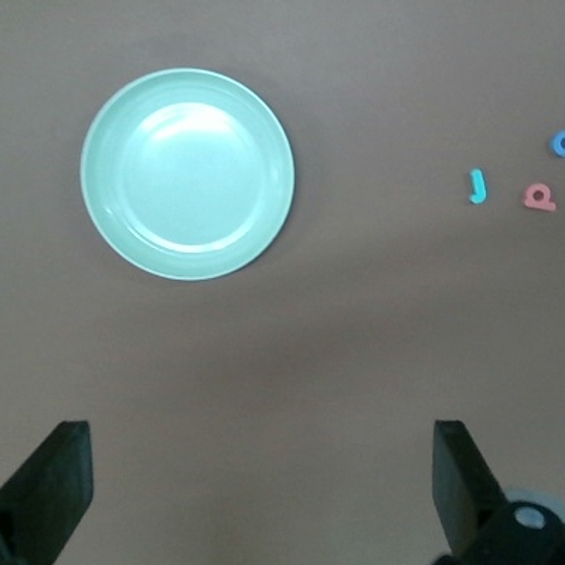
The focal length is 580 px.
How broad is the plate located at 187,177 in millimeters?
198 millimetres

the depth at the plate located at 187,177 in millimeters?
560 millimetres

